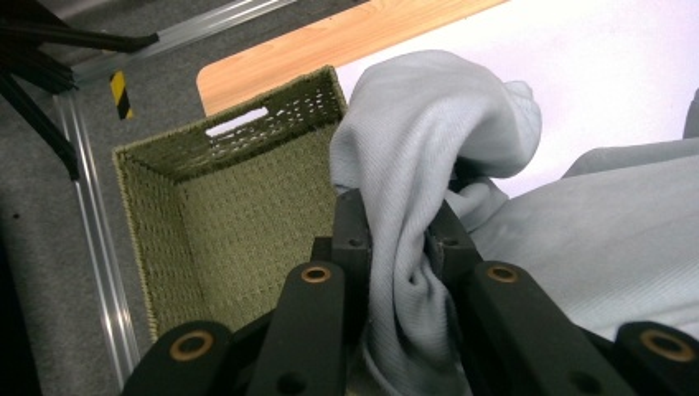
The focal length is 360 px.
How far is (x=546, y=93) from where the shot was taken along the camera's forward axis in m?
0.47

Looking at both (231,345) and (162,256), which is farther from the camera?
(162,256)

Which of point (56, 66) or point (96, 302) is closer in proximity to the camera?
point (96, 302)

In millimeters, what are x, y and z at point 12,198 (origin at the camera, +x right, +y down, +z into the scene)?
(-1132, 2, 1192)

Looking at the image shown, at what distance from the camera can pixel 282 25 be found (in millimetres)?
1237

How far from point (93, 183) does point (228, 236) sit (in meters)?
0.99

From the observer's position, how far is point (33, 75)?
44.73 inches

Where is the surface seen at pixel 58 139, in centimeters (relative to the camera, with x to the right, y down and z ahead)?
(-93.1, -18.8, 113.4)

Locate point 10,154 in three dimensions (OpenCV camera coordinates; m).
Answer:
(-1.167, -0.151, 1.223)

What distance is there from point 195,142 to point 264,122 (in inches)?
3.34

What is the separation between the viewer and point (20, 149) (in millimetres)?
1223

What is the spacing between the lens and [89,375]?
1071mm

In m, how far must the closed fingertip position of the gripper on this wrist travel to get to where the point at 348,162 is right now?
0.02

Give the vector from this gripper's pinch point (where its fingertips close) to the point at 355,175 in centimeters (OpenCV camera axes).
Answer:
(-0.8, -1.0, 1.6)

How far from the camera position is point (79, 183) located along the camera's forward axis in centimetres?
117.9

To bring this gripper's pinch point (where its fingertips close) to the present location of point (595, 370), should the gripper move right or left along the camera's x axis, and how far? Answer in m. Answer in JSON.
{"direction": "right", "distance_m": 0.025}

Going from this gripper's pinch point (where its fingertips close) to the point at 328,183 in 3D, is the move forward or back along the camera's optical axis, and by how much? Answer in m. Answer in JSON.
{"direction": "forward", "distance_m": 0.355}

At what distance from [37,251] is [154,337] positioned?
115.7cm

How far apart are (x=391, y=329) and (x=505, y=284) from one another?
2.8 cm

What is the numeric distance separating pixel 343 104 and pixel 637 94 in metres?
0.39

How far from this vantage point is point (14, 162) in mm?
1216

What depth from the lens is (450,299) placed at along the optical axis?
0.08 m

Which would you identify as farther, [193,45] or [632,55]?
[193,45]

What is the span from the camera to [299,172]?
18.69 inches

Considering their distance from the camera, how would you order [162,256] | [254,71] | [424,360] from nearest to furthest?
[424,360], [162,256], [254,71]

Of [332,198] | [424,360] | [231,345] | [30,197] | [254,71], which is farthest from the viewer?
[30,197]

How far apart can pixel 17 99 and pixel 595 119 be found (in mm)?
1427
